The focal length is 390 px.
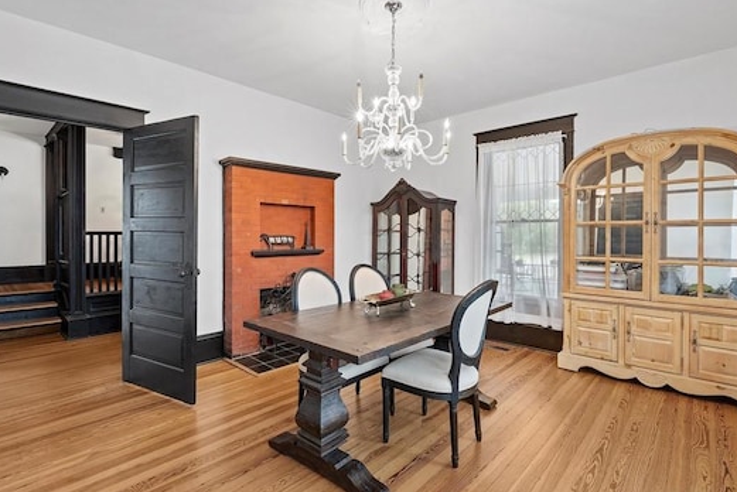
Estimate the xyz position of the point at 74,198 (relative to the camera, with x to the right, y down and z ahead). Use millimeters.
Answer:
(-3696, -597, 4884)

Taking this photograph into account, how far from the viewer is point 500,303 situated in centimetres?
459

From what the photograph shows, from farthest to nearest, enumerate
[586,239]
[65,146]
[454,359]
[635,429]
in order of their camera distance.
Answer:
1. [65,146]
2. [586,239]
3. [635,429]
4. [454,359]

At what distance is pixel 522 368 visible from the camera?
376 centimetres

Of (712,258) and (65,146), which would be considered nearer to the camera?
(712,258)

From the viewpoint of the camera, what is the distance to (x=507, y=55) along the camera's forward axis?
334 centimetres

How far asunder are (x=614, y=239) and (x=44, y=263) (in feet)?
26.0

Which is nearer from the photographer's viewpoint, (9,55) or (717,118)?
(9,55)

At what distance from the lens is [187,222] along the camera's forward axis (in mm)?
2911

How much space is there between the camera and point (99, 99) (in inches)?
125

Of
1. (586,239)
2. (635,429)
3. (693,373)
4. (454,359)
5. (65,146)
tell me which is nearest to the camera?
(454,359)

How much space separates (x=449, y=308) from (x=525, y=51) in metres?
2.26

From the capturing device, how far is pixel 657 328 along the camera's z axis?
128 inches

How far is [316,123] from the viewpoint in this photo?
496 centimetres

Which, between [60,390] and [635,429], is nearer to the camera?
[635,429]

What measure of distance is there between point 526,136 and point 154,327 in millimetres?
4167

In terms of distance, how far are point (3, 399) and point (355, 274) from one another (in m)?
2.84

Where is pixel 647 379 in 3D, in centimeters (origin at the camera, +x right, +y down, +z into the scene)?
(231, 111, 326)

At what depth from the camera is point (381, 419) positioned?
8.98 feet

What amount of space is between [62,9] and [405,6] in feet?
7.80

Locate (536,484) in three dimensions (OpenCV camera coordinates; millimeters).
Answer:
(871, 1233, 2038)

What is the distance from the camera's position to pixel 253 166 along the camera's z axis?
4.11 m

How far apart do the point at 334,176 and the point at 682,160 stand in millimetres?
3498
